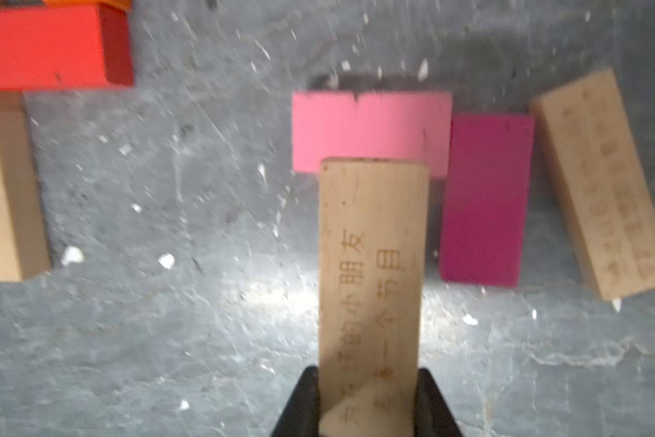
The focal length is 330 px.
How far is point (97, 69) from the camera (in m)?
0.134
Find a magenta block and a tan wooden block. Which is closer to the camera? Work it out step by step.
Magenta block: pixel (485, 200), depth ≈ 12.3 cm
Tan wooden block: pixel (369, 306), depth ≈ 7.7 cm
Comparison: 7.7 < 12.3
Closer: tan wooden block
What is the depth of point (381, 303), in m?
0.077
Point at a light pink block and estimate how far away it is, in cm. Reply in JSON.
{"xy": [369, 131], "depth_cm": 12.5}
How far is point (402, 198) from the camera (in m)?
0.072
